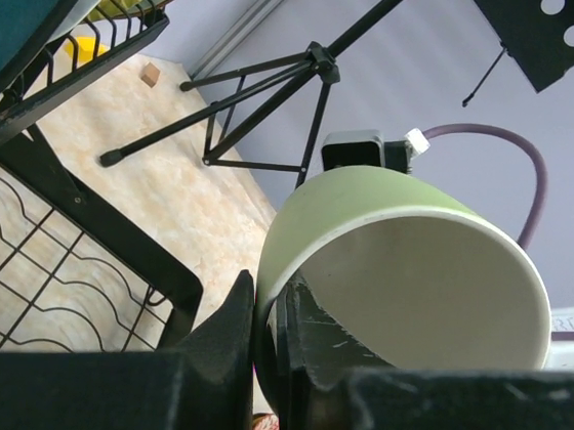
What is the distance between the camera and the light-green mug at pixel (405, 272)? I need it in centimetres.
Around 17.8 centimetres

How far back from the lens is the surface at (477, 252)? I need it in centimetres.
Around 14.2 centimetres

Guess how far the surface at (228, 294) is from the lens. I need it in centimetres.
Around 11.8 centimetres

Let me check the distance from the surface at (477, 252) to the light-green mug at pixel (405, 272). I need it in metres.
Around 0.040 metres

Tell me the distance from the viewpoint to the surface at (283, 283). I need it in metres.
Around 0.118 metres

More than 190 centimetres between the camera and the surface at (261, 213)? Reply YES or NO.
NO

